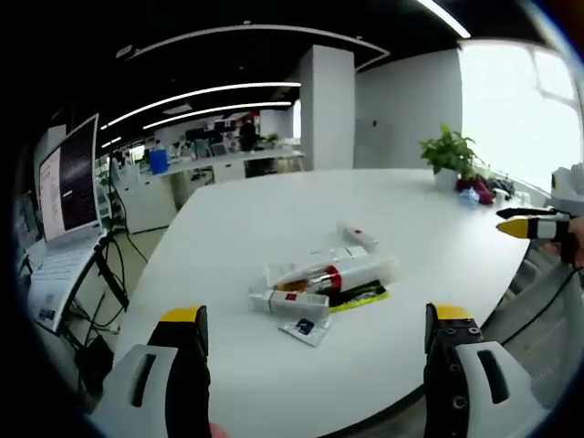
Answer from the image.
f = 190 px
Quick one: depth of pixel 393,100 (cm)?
237.8 cm

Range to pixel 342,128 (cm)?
269.8 cm

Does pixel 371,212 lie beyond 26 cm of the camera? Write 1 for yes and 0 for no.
1

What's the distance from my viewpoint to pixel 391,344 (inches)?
8.1 in

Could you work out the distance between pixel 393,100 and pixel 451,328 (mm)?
3299 mm

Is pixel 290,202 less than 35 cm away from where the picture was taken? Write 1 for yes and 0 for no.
0

